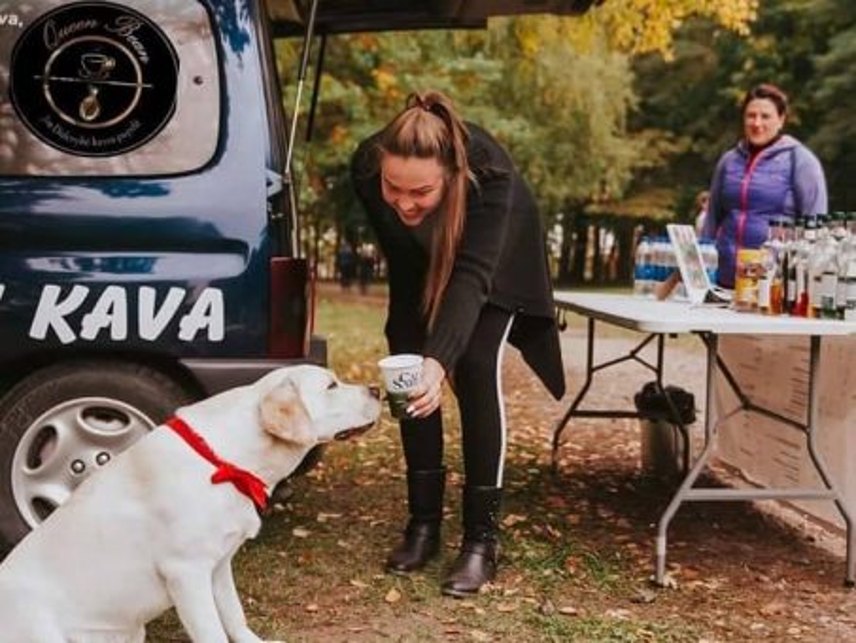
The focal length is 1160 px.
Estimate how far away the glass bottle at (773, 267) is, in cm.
444.9
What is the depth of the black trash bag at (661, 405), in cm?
573.4
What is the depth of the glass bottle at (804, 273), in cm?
430.1
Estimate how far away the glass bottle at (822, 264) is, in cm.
418.0
